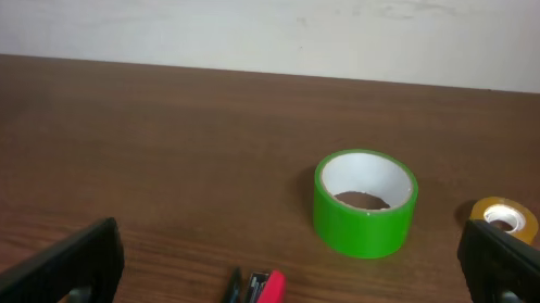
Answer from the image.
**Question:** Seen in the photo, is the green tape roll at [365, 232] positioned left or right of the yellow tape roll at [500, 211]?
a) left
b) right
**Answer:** a

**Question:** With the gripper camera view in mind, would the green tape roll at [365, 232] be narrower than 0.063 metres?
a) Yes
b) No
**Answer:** b

